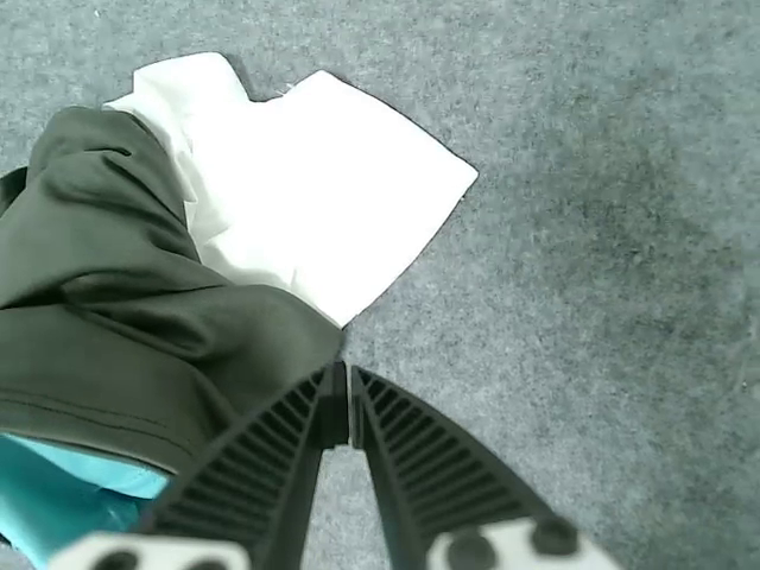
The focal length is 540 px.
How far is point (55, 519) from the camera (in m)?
0.19
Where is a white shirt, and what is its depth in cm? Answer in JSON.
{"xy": [321, 202], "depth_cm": 27.5}
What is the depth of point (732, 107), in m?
0.25
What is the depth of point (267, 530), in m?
0.08
